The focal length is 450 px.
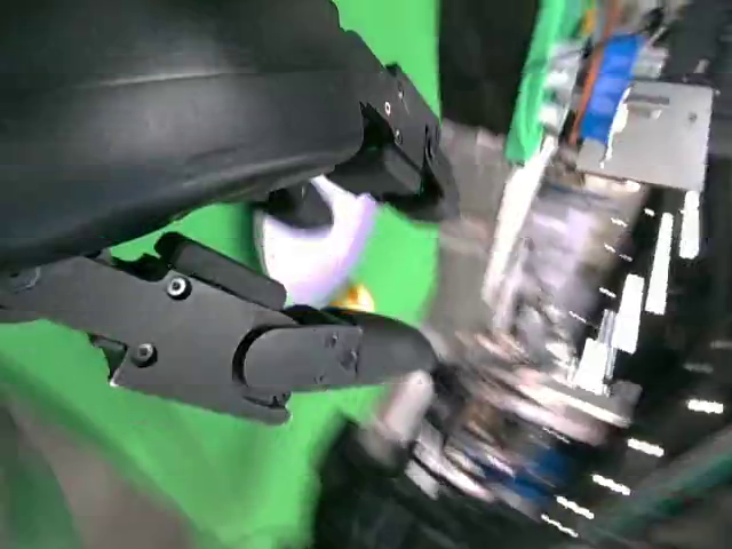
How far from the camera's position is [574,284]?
507.8cm

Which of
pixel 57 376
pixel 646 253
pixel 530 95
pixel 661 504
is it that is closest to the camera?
pixel 57 376

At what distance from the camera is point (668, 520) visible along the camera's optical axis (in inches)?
136.26

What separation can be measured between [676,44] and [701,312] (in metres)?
3.17

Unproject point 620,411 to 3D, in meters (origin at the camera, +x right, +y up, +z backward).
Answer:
(2.242, -1.224, -4.035)

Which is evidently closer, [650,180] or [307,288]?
[307,288]

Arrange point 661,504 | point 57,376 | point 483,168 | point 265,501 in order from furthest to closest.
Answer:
point 661,504 > point 483,168 > point 265,501 > point 57,376

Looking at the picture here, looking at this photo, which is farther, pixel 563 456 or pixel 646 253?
pixel 646 253

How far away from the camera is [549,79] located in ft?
3.37

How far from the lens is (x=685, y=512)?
3.40 m

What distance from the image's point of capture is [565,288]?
507.0 centimetres

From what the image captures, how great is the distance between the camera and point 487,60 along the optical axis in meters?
1.02

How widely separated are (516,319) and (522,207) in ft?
7.34

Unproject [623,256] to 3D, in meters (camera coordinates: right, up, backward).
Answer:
(2.820, 0.220, -5.017)

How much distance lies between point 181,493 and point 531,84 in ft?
3.40

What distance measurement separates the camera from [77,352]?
0.801 ft

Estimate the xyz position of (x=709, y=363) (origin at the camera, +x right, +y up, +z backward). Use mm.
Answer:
(2970, -768, -3919)

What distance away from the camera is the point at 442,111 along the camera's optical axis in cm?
115.8

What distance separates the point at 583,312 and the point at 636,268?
760mm

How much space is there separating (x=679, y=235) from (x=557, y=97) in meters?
4.30

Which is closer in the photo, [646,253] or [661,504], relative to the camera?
[661,504]

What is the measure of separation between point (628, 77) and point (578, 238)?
469.0cm

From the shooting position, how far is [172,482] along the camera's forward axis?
1.207 ft
